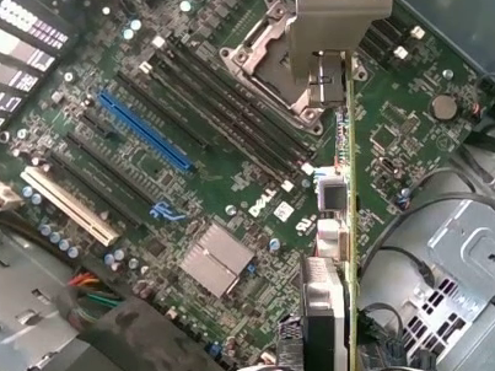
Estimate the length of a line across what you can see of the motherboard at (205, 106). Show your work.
Physical size ≈ 28.9 cm
Edge pixels: (87, 5), (367, 246)
Size in pixels = sqrt((367 - 87)^2 + (246 - 5)^2) = 369 px
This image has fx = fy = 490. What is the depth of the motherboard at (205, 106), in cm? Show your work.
Distance from the camera = focal length * physical size / size in pixels = 490 * 28.9 / 369 = 38.4 cm
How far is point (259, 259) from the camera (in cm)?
38.7
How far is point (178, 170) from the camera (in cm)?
38.3
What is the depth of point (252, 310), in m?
0.386
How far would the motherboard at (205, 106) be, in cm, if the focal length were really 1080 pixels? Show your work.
Distance from the camera = focal length * physical size / size in pixels = 1080 * 28.9 / 369 = 84.6 cm
